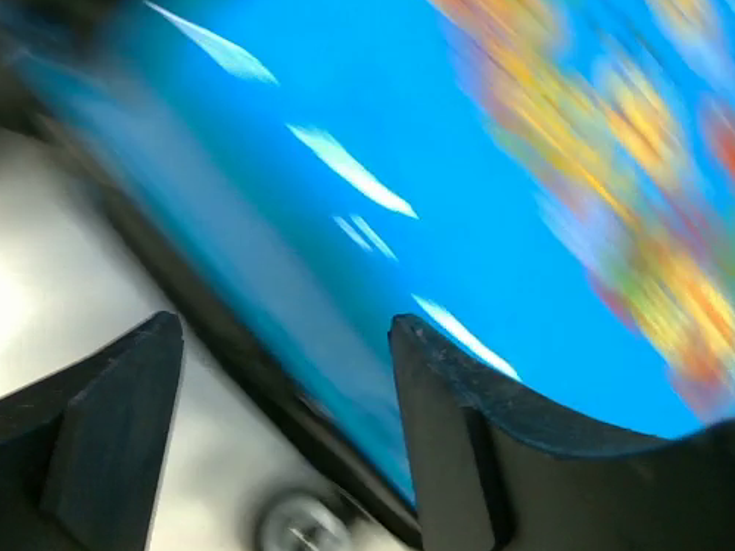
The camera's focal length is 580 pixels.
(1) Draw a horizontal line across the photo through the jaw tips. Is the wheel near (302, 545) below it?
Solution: yes
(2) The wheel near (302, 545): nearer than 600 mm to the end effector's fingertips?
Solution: yes
